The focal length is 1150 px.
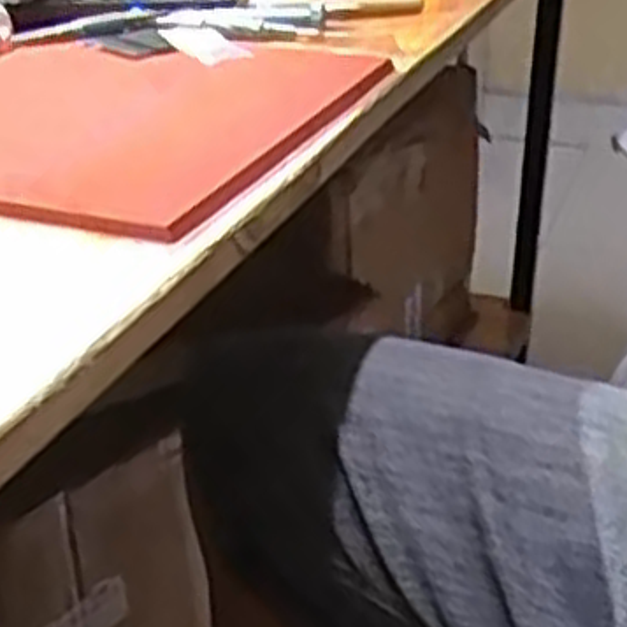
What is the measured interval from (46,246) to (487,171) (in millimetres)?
1010

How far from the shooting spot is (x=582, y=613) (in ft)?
1.566

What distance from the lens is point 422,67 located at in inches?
24.62

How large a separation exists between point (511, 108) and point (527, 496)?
3.161ft

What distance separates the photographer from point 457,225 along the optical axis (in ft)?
4.601

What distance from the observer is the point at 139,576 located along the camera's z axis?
815mm

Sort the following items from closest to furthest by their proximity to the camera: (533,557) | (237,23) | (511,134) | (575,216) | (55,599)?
(533,557) < (237,23) < (55,599) < (511,134) < (575,216)

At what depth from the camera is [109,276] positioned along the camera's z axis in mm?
523

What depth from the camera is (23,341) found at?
1.600 feet

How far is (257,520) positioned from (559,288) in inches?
69.47

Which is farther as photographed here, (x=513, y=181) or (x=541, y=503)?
(x=513, y=181)

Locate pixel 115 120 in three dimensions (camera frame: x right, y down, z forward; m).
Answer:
(-0.087, -0.085, 0.507)

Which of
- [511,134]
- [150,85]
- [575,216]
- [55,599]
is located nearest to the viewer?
[150,85]

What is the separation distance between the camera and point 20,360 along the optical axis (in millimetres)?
488

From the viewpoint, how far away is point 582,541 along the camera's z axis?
494mm

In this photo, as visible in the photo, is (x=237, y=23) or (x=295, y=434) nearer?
(x=295, y=434)

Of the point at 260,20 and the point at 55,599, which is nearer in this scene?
the point at 260,20

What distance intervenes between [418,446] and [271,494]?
2.87 inches

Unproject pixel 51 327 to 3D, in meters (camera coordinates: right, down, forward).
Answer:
(-0.115, 0.006, 0.500)

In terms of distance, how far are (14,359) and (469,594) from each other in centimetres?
22.6

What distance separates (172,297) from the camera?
15.17 inches

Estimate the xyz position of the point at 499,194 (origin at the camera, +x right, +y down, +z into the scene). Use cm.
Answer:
(23.3, -14.9, 145.3)

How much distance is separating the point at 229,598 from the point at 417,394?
0.203 meters
